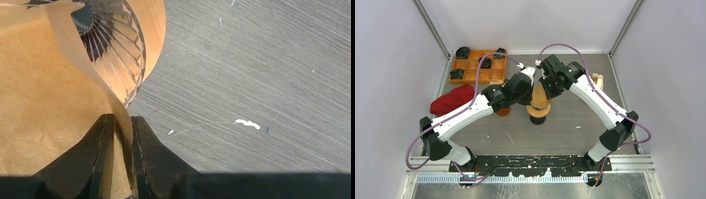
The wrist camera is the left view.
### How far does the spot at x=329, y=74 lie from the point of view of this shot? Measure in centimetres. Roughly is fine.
I'd estimate 39 centimetres.

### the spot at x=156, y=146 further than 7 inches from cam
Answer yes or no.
No.

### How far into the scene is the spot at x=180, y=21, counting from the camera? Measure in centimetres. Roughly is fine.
I'd say 35 centimetres.

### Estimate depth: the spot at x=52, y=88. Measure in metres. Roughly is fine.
It's roughly 0.14 metres from the lens.

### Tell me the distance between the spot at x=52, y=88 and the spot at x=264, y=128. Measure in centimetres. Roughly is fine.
Around 32 centimetres, point to point.

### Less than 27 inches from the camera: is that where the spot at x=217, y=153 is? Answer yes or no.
Yes.

